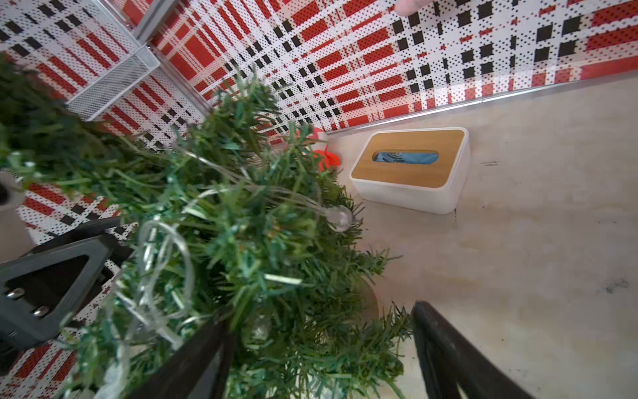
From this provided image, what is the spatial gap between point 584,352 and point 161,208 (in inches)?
14.47

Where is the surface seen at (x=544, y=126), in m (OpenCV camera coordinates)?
(0.356, -0.104, 0.355)

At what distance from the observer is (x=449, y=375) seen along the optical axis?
0.077 m

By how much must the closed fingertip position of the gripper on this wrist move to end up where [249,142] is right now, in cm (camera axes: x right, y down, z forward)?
(-4.0, -7.8, 2.6)

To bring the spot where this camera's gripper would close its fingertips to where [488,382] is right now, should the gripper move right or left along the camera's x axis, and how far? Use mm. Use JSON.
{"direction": "right", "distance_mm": 44}

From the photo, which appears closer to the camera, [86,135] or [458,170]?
[86,135]

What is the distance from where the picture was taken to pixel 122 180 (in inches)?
4.42

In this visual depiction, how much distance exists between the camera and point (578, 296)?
0.762 feet

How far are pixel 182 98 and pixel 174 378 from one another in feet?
3.063

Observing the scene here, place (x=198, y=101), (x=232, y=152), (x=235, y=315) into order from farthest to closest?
(x=198, y=101) > (x=232, y=152) > (x=235, y=315)

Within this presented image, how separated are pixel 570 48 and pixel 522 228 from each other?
326mm

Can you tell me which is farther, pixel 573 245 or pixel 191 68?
pixel 191 68

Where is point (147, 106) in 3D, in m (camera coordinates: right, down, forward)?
(-0.553, -0.266, 0.708)

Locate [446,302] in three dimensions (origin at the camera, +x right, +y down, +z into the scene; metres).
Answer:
(0.162, 0.128, 0.289)

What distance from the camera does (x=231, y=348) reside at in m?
0.097

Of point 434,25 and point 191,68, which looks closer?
point 434,25

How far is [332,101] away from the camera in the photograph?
649mm

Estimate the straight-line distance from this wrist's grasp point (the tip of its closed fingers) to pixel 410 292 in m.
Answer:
0.266

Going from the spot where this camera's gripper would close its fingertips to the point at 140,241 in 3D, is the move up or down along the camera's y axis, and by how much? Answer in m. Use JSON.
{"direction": "up", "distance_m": 0.029}

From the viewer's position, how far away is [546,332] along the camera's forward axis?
230mm

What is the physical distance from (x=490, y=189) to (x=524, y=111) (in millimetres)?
166

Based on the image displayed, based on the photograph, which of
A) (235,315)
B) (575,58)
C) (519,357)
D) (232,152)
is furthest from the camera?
(575,58)

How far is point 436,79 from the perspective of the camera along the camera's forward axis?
0.505 metres

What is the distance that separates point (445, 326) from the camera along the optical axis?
0.265ft

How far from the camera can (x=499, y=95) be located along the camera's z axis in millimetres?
455

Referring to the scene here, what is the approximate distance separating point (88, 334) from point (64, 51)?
80.9cm

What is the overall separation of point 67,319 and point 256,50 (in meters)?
0.614
